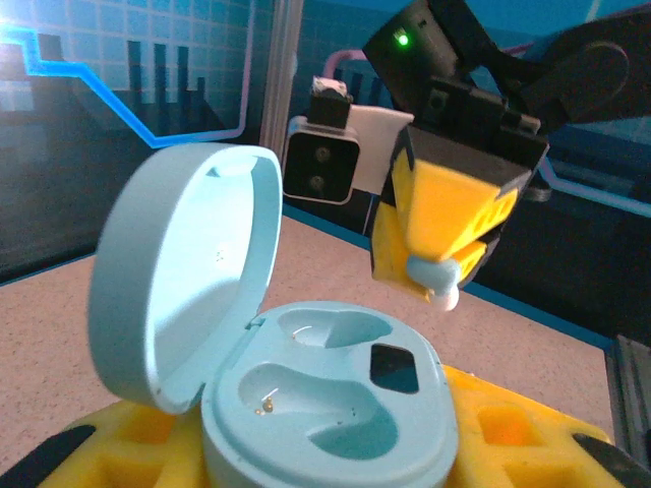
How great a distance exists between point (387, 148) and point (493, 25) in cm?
52.4

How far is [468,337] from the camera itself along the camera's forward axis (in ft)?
1.87

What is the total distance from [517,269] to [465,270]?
1.893ft

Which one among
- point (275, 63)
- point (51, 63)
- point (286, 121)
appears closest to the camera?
point (51, 63)

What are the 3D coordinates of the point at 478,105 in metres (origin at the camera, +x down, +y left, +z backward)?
(-0.065, -0.072, -0.185)

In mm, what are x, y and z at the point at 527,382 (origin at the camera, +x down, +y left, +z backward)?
(179, -260, -505)

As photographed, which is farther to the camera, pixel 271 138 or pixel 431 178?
pixel 271 138

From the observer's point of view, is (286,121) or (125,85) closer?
(125,85)

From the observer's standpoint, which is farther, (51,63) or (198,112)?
(198,112)

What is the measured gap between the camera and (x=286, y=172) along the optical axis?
0.23m

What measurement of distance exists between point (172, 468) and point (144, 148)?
0.66 meters

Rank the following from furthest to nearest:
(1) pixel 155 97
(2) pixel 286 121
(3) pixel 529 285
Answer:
1. (2) pixel 286 121
2. (3) pixel 529 285
3. (1) pixel 155 97

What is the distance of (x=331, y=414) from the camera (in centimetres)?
6.0

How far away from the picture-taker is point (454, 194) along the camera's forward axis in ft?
0.49

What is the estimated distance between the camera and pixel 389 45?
0.26 m

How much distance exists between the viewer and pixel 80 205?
0.57 metres

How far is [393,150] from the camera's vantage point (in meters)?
0.20

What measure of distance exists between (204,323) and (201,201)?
26 mm

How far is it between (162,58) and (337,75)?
0.32m

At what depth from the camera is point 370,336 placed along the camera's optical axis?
0.09 meters

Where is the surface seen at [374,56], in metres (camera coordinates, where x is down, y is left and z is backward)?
(-0.126, -0.033, -0.265)

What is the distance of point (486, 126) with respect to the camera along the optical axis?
0.19 m

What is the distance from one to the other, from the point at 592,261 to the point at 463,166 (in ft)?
1.98
